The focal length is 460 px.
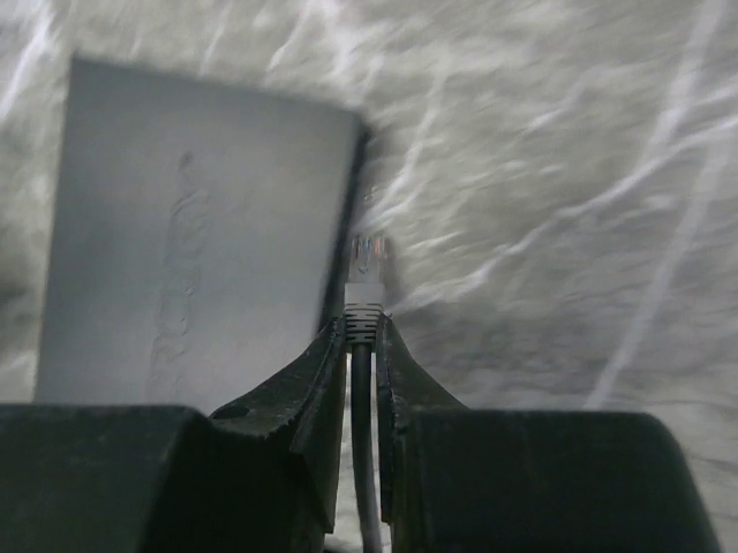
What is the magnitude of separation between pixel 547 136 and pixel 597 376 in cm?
8.8

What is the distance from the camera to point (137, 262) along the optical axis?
0.153 metres

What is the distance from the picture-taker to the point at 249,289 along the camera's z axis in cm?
14.9

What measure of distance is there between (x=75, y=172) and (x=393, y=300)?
12.0cm

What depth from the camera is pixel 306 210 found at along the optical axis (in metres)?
0.144

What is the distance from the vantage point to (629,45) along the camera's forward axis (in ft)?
0.496

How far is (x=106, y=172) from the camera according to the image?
0.152 metres

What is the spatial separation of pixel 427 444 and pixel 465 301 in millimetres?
138

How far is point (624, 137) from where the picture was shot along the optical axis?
15.5 cm

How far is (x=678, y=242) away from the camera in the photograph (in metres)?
0.156

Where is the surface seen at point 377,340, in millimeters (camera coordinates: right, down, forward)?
(0, 18, 125)

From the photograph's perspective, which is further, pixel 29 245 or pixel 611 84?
pixel 29 245

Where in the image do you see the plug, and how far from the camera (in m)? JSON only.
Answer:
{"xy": [367, 260], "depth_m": 0.154}

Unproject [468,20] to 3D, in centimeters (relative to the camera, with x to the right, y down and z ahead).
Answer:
(3.2, -8.8, 15.6)

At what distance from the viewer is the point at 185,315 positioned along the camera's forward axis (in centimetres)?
15.2

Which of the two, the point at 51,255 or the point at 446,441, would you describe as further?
the point at 51,255

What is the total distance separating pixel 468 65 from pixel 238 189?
0.296 ft

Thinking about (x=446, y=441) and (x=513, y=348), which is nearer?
(x=446, y=441)
